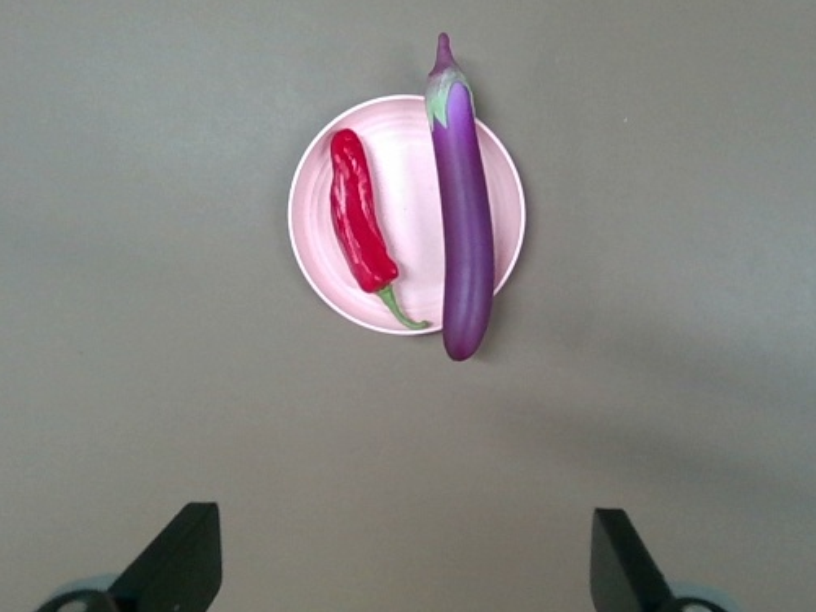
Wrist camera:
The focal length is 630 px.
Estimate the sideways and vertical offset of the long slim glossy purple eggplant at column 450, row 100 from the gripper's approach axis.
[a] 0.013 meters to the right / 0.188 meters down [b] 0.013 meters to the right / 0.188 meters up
[b]

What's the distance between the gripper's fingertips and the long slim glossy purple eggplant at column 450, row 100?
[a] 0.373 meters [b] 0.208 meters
[a]

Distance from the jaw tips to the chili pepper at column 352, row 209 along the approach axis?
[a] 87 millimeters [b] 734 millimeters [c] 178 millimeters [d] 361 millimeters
[d]

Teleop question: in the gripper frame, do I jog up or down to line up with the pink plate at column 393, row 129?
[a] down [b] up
[b]

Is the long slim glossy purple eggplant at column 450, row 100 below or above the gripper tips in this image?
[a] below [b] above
[b]

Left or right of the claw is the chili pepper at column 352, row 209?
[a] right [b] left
[b]

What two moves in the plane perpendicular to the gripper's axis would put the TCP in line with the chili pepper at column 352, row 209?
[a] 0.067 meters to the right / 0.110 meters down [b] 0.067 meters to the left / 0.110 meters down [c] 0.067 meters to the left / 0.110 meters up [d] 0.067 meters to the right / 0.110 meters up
[c]

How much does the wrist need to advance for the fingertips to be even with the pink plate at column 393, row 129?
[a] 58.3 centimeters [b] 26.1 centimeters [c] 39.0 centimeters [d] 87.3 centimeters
[c]

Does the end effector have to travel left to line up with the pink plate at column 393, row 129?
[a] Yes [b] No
[a]

